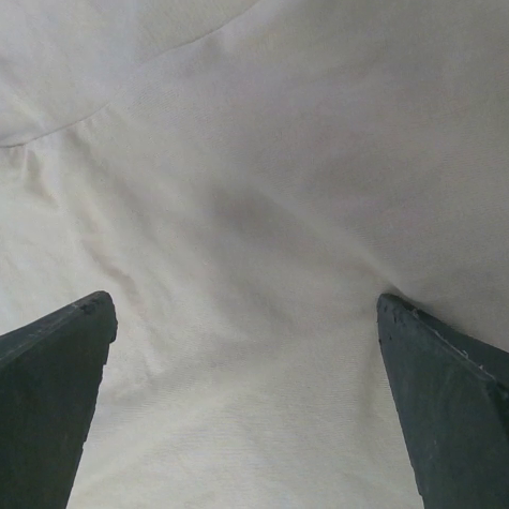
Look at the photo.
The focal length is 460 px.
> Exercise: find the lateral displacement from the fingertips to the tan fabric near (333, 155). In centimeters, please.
Looks like 2.7 cm right.
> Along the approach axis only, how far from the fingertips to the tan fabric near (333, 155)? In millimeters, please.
I'd say 33 mm.
